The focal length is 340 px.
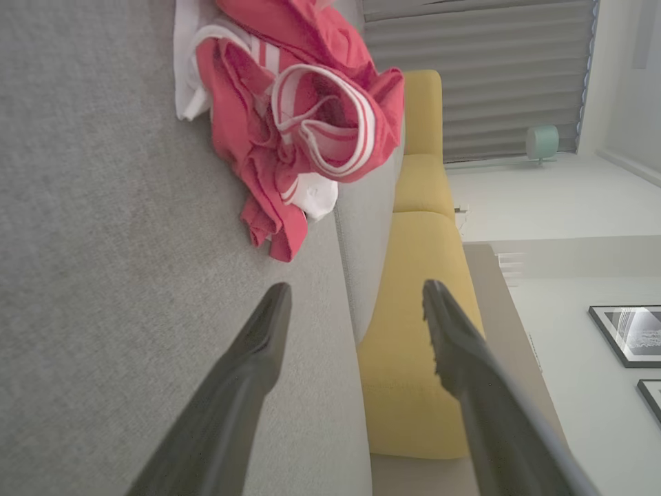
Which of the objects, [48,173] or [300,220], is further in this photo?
[300,220]

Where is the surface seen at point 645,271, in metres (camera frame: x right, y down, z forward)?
(1.902, 0.140, 1.843)

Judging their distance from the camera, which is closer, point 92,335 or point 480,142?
point 92,335

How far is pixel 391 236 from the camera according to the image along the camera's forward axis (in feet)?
4.907

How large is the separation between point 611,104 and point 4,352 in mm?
4395

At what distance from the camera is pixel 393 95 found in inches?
8.19

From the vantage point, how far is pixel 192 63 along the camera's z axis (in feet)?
0.555

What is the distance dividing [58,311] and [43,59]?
0.088m

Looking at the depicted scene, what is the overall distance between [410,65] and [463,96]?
0.624m

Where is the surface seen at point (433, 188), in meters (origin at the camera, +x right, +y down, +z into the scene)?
(0.619, -0.358, 1.996)

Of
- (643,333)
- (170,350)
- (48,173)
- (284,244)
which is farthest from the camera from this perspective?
(643,333)

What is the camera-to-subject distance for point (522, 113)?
10.987 feet

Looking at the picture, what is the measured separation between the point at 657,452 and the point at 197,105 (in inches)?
64.59

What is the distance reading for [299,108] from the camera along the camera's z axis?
198 mm

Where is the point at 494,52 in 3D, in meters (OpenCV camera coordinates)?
(1.578, -1.891, 3.170)

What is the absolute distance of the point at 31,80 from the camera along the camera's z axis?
0.116 m

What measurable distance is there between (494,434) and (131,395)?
0.149 metres

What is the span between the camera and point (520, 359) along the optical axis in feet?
3.837

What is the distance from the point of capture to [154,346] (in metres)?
0.158

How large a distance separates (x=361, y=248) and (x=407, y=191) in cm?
132.8

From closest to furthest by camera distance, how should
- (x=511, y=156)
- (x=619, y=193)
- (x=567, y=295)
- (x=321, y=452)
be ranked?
(x=321, y=452) < (x=567, y=295) < (x=619, y=193) < (x=511, y=156)

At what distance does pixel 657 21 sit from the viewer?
2478 mm

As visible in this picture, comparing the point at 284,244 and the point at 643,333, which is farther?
the point at 643,333
